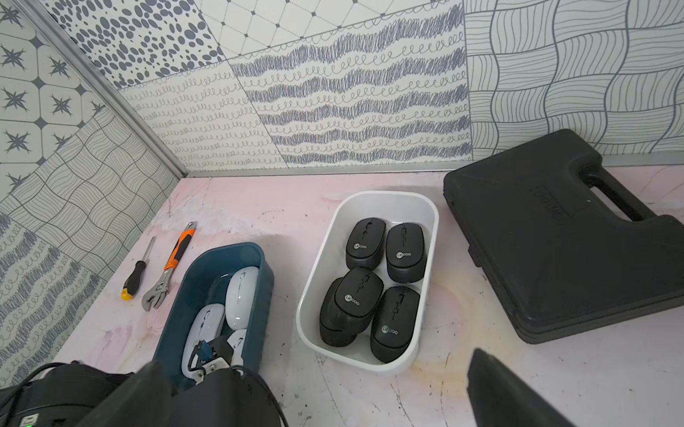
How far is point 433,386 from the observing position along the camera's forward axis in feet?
1.31

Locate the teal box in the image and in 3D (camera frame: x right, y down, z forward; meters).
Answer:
[260, 290], at (-0.130, 0.111, 0.497)

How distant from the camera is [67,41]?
642mm

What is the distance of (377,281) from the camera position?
46.8 centimetres

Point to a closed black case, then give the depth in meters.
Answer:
(576, 236), 0.382 meters

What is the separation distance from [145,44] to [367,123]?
480mm

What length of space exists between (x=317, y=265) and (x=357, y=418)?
0.18 metres

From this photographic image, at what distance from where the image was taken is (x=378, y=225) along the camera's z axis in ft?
1.75

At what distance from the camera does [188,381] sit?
501 millimetres

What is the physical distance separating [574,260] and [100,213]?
0.94 m

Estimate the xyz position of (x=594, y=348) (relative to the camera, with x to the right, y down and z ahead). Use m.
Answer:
(0.271, 0.135, 0.375)

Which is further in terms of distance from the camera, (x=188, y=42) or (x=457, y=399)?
(x=188, y=42)

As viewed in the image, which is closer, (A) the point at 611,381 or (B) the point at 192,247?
(A) the point at 611,381

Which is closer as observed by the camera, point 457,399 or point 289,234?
point 457,399

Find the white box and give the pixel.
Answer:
(386, 198)

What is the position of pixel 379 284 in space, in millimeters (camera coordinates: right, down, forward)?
(51, 92, 462)

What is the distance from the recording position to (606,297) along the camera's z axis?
0.34 metres

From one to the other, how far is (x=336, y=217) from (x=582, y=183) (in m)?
0.32

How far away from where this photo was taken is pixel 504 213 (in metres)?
0.43

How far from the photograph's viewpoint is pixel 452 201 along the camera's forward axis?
47.7cm
